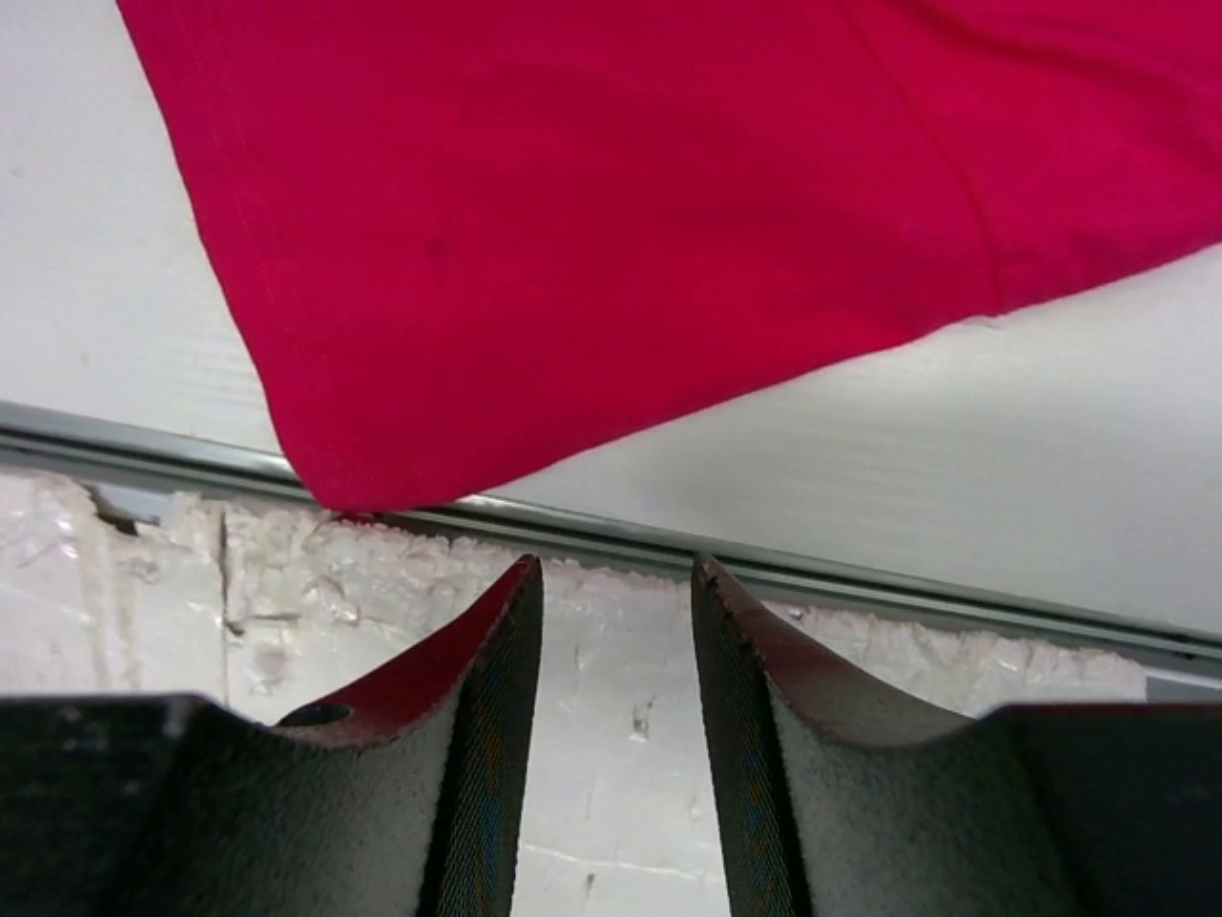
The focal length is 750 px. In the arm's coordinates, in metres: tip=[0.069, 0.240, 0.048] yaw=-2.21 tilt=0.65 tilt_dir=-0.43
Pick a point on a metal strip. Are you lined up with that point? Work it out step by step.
Metal strip: pixel (860, 583)
Spot straight below the gripper: (648, 499)
Gap right in the image ~ 0.054 m
Gap up in the image ~ -0.020 m
Image right, in the arm's axes = (cos(yaw), sin(yaw)) = (cos(-2.21), sin(-2.21)) = (-0.597, -0.803)
Image up, in the arm's axes = (-sin(yaw), cos(yaw)) = (0.803, -0.597)
Move = gap right * image right + gap up * image up = 0.054 * (-0.597, -0.803) + (-0.020) * (0.803, -0.597) = (-0.048, -0.031) m
Goal = tip + move = (0.069, 0.240) + (-0.048, -0.031) = (0.021, 0.209) m
Length of the move = sqrt((-0.048)**2 + (-0.031)**2) = 0.057 m
Lined up (within 0.02 m)? 0.057 >= 0.02, so no
